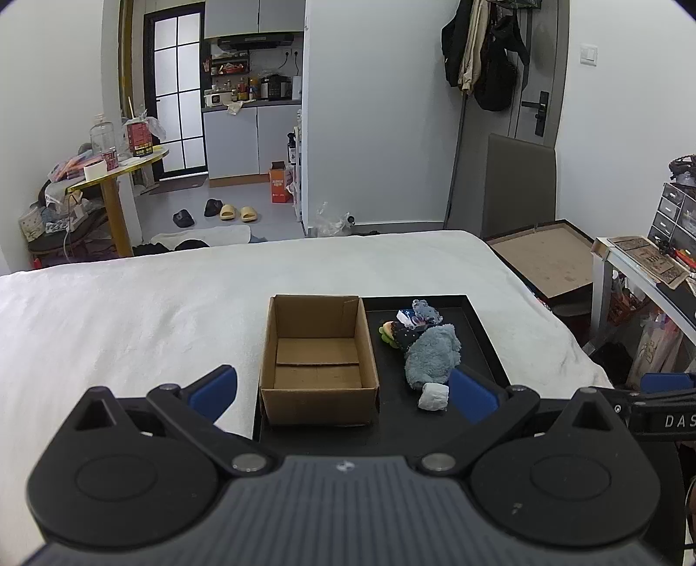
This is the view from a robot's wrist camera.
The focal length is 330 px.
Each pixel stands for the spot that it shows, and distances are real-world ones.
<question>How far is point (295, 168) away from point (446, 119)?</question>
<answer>approx 1.00 metres</answer>
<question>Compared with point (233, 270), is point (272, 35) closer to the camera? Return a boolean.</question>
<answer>false</answer>
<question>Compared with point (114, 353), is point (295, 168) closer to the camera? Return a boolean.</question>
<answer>false</answer>
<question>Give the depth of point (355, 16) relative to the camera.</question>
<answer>Point (355, 16) sits about 1.22 metres away.</answer>
